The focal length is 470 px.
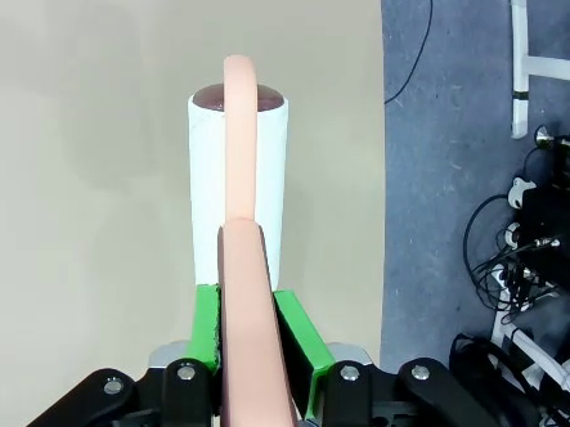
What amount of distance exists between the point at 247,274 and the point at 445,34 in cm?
128.3

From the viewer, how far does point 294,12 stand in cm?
31.3

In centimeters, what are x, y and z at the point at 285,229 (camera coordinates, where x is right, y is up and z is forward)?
(0.0, -1.3, 36.6)

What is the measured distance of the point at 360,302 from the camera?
1.334 feet

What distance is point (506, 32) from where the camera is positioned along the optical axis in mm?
1265

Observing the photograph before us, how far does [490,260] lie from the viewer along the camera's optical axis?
1.51 meters

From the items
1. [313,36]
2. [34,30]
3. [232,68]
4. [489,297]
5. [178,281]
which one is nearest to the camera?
[232,68]

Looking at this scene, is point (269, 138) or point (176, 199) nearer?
point (269, 138)

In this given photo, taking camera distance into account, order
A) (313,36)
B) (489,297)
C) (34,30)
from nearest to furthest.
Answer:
(34,30) < (313,36) < (489,297)

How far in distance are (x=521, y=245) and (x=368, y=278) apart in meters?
1.27

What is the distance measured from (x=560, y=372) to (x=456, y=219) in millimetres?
657

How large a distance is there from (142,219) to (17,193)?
98 mm

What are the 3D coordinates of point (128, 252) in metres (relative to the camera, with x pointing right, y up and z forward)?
(-0.119, -0.031, 0.341)

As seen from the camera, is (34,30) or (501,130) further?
(501,130)

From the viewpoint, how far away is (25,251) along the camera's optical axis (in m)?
0.32

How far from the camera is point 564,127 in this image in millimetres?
1439

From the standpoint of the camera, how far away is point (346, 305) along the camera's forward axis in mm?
403

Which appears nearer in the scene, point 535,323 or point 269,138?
point 269,138

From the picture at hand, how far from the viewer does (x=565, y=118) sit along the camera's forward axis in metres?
1.43

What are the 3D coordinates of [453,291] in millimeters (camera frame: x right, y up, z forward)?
(577, -269, 1520)

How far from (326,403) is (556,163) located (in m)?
1.67

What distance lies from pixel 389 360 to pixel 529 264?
0.58 metres

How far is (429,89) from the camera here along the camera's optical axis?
49.63 inches
